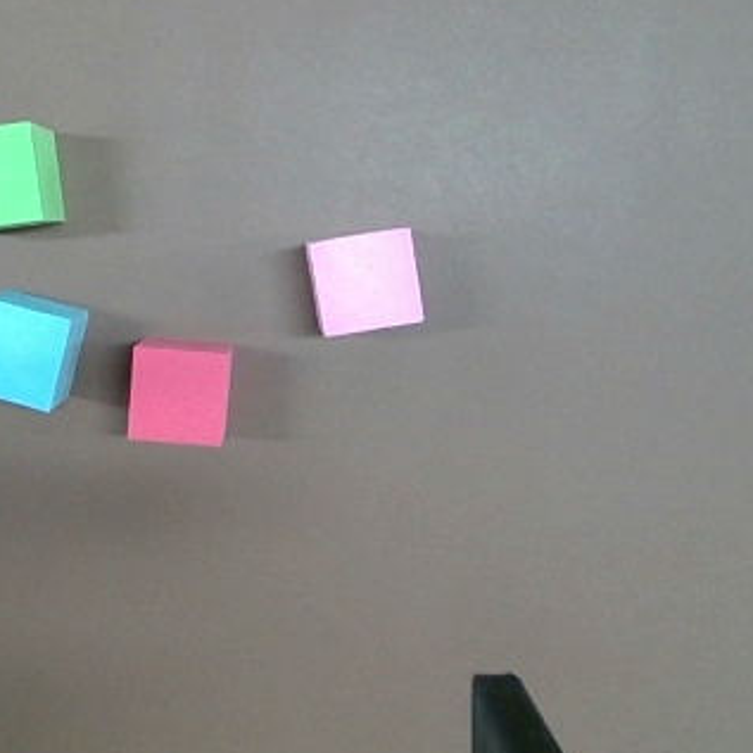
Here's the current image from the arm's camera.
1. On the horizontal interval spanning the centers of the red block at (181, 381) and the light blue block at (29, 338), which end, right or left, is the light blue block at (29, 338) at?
left
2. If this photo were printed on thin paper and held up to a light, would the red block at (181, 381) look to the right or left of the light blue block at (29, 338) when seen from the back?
left
